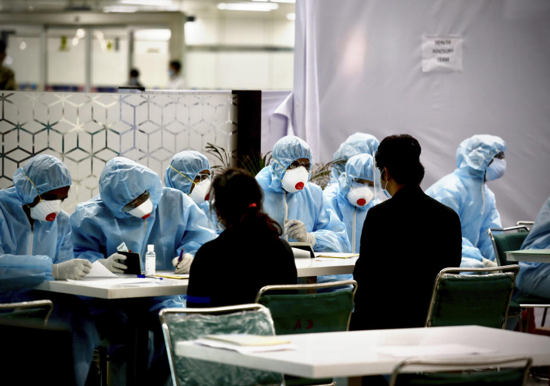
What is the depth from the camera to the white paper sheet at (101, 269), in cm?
697.7
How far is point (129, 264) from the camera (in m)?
7.277
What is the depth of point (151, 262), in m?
7.324
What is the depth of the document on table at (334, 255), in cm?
885.9
